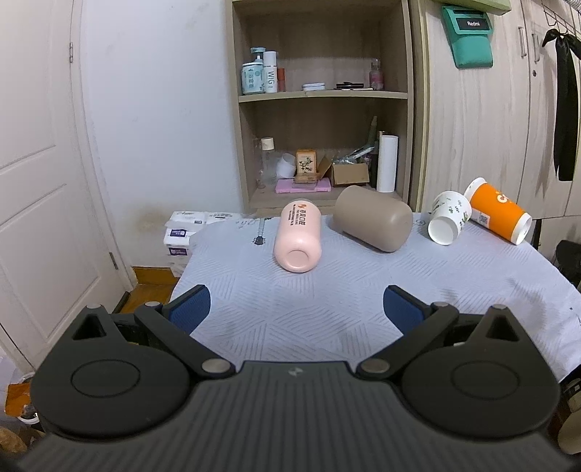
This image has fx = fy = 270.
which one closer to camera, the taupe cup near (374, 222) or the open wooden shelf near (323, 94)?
It's the taupe cup.

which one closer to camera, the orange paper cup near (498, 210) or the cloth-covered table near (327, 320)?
It's the cloth-covered table.

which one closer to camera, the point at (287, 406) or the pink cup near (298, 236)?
It's the point at (287, 406).

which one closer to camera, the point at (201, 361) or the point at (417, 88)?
It's the point at (201, 361).

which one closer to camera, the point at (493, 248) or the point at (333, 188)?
It's the point at (493, 248).

